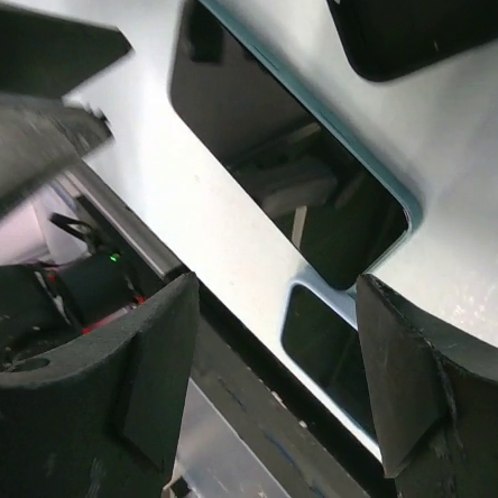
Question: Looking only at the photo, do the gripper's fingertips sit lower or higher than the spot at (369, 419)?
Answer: In the photo, the gripper's fingertips appear higher than the spot at (369, 419).

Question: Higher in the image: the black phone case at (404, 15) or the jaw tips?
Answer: In the image, the black phone case at (404, 15) appears higher than the jaw tips.

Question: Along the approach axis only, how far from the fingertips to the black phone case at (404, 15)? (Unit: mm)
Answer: Around 51 millimetres forward.

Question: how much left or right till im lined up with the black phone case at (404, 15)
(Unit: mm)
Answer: Maybe 38 millimetres to the right.

